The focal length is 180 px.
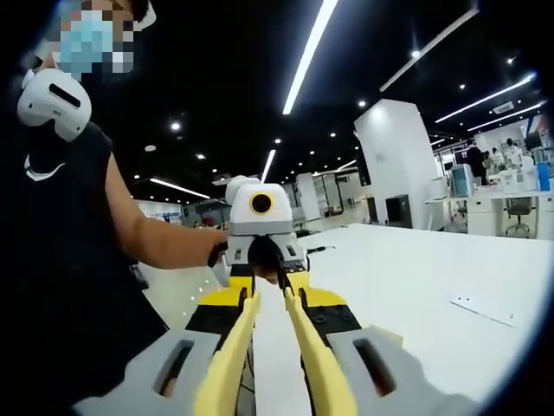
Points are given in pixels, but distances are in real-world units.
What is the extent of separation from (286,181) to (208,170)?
2286 mm

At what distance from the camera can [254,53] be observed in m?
1.514

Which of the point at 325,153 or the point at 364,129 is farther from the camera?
the point at 325,153

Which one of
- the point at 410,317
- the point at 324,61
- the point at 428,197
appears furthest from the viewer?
the point at 428,197

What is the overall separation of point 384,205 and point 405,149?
112.8cm

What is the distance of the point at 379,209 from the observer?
3.126 m

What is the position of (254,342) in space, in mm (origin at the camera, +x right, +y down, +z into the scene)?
(-58, 403, 442)

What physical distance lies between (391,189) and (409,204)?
0.479 meters

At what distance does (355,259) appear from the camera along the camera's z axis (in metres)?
0.936

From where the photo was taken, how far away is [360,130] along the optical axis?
317.1 centimetres

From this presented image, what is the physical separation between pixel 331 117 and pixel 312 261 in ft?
10.576

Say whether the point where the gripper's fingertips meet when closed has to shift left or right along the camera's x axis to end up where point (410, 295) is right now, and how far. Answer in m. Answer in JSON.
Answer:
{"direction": "right", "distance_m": 0.446}

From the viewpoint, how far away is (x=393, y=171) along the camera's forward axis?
258.5 centimetres

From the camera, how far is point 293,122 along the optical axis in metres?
3.336

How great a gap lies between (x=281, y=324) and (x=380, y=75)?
127.70 inches

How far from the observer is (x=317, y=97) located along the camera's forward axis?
8.446 ft

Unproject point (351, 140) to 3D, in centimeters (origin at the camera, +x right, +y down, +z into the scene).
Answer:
(211.8, -187.6, 449.6)

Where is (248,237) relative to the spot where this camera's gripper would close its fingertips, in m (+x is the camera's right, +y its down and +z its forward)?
(-0.044, -0.021, 0.096)

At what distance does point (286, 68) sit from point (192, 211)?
446.4cm

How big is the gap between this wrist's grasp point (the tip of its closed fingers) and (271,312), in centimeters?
58.9

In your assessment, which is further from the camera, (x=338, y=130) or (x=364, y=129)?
(x=338, y=130)

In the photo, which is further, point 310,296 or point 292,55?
point 292,55

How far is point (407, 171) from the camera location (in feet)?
7.454

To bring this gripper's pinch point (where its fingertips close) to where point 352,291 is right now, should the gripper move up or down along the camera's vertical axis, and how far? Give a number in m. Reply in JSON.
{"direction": "down", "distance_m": 0.265}

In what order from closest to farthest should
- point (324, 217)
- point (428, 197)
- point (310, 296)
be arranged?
point (310, 296)
point (428, 197)
point (324, 217)

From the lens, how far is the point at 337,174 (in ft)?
16.405

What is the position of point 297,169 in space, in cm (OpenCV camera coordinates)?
(66.0, -112.5, 512.4)
